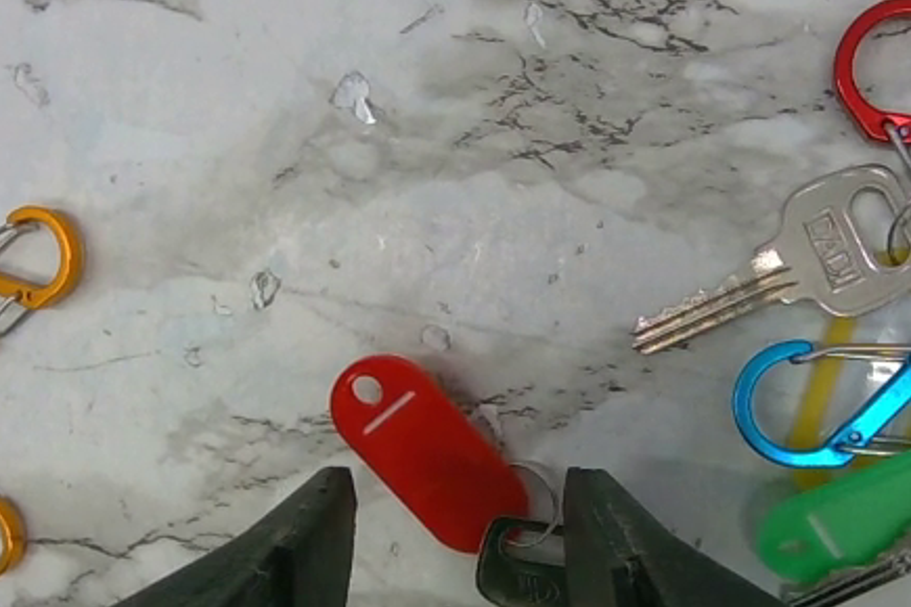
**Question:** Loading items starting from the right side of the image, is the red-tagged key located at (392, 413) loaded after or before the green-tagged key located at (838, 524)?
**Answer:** after

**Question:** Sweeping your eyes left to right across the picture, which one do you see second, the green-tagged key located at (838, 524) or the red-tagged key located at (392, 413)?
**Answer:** the green-tagged key

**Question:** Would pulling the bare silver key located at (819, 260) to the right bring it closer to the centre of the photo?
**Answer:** no

